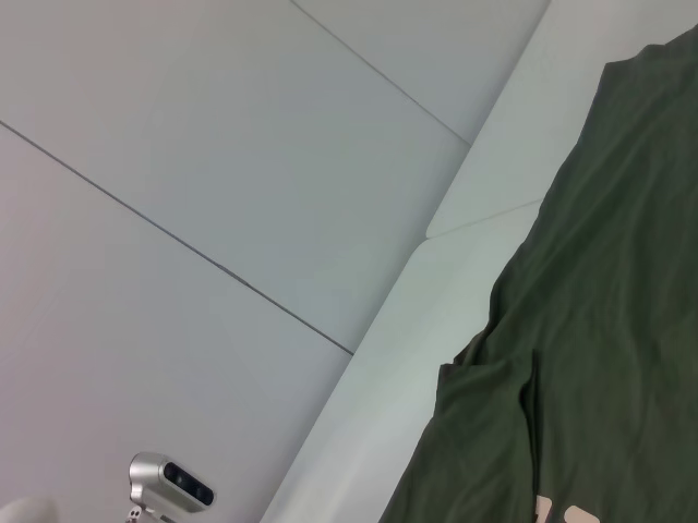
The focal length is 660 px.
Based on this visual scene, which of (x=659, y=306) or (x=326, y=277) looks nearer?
(x=659, y=306)

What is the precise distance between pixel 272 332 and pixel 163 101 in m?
0.350

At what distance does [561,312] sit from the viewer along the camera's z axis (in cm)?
54.7

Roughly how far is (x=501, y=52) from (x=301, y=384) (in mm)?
622

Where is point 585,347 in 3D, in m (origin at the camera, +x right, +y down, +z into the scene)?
(0.171, 0.062, 0.495)

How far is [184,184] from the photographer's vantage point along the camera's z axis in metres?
0.907

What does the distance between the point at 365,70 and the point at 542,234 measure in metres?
0.473

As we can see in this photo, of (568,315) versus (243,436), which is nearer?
(568,315)

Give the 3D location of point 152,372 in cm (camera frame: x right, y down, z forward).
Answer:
(-26.9, 14.3, 87.8)

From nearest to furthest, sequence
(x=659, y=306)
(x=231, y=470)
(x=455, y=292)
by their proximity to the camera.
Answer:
(x=659, y=306) < (x=455, y=292) < (x=231, y=470)

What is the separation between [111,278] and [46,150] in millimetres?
180

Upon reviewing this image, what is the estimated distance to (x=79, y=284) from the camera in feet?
2.803

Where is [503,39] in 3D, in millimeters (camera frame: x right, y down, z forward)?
(241, -368, 1090)

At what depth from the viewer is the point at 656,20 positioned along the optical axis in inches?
28.87

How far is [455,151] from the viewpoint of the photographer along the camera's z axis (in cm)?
104.9

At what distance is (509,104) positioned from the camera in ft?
3.280

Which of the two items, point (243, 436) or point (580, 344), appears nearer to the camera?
point (580, 344)

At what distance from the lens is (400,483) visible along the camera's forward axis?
1.878 feet

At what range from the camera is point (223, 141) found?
0.928 metres

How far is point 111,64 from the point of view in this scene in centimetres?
88.3

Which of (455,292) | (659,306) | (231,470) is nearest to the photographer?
(659,306)

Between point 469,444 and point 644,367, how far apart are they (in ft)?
0.538

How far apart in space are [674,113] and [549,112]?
0.899 ft
